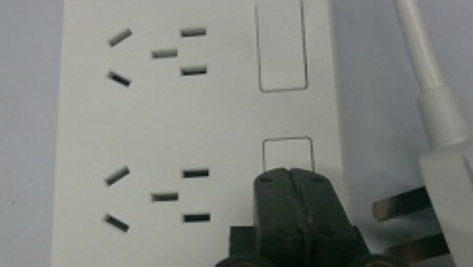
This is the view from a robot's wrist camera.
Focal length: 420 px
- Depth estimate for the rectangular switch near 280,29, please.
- About 124 millimetres.
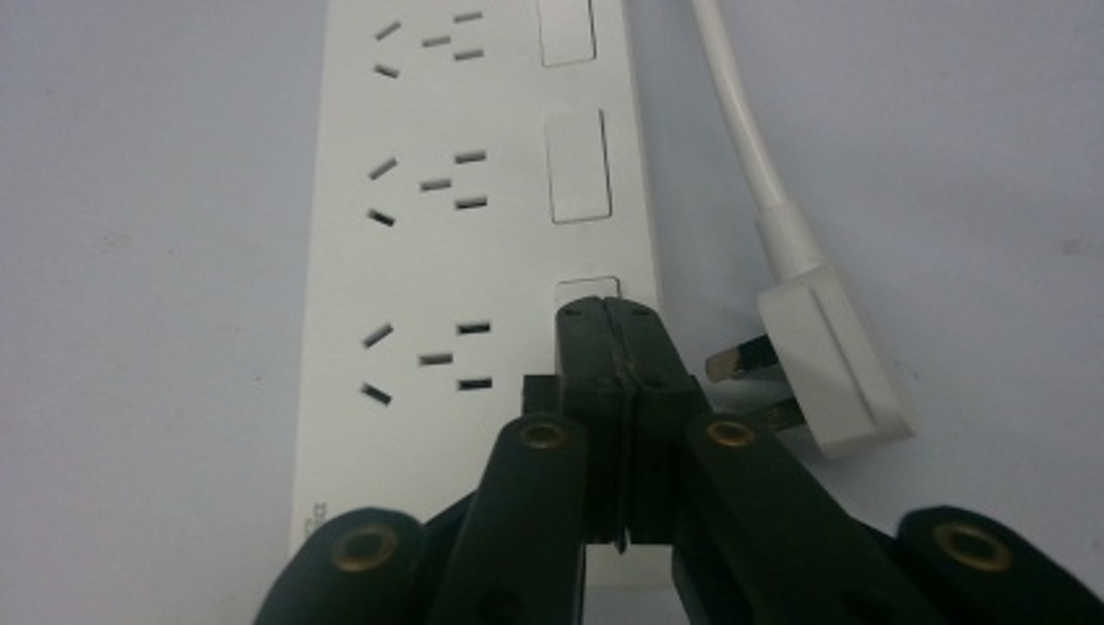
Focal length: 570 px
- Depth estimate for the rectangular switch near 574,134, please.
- About 135 millimetres.
